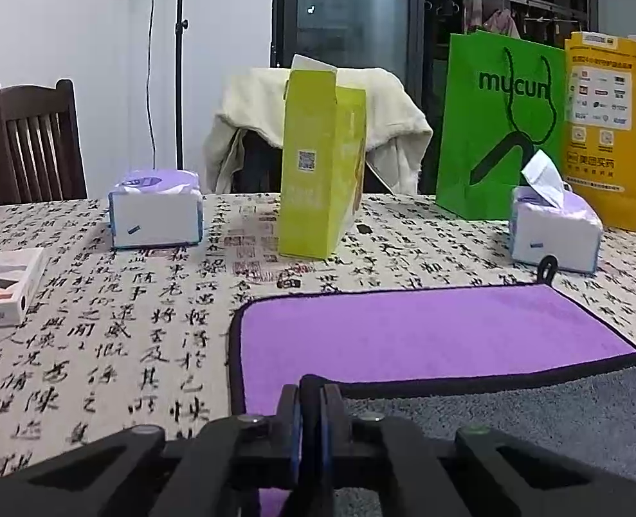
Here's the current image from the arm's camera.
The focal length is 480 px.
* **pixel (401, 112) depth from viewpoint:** 1.42 m.
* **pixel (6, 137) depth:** 0.79 m.
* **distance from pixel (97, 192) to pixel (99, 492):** 1.51 m.
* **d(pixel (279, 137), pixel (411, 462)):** 1.40 m.
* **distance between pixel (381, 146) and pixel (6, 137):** 1.06 m.
